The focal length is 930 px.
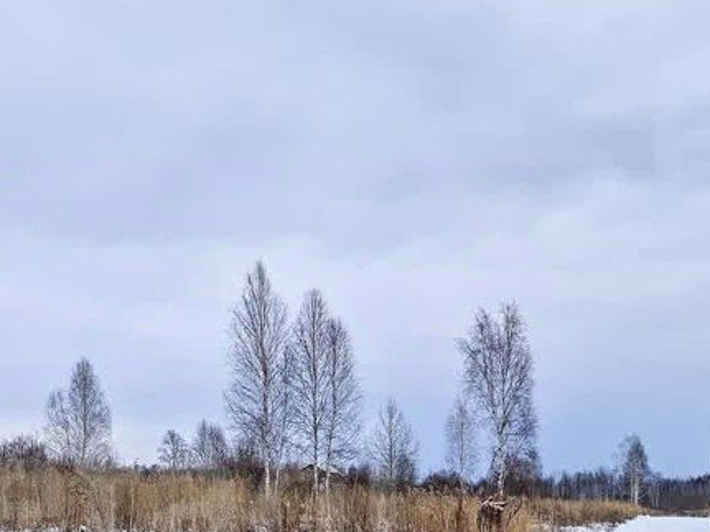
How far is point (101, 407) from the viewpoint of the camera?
55119 mm

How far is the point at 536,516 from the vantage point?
29.9m

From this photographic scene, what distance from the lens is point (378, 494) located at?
681 inches

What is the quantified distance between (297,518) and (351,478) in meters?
24.4

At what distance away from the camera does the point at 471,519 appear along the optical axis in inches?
742

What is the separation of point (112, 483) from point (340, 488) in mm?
6426

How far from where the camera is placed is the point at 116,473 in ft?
57.5

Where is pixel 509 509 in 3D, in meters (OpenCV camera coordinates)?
(3.15, 5.20, 20.29)

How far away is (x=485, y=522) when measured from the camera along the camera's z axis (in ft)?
60.0

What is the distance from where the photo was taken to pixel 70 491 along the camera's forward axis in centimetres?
1360

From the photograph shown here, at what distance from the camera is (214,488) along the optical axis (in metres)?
14.7

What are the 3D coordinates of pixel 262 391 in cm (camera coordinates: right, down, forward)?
(-345, 455, 3331)

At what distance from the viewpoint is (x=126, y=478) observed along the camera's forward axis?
16146 mm

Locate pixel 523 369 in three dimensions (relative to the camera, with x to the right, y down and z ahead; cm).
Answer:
(654, 430, 3940)
